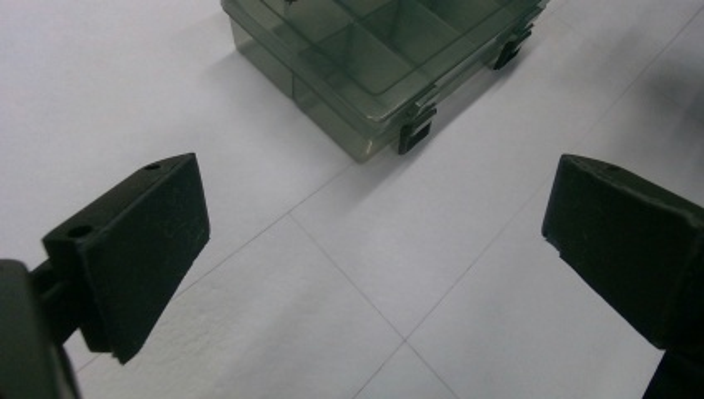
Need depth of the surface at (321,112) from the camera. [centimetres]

approximately 22 cm

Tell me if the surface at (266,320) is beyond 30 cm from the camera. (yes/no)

no

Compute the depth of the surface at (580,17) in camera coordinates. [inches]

approximately 13 in

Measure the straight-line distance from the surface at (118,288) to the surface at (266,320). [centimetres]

approximately 12 cm

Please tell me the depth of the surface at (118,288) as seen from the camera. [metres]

approximately 0.06 m

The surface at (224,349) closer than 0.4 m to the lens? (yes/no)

yes

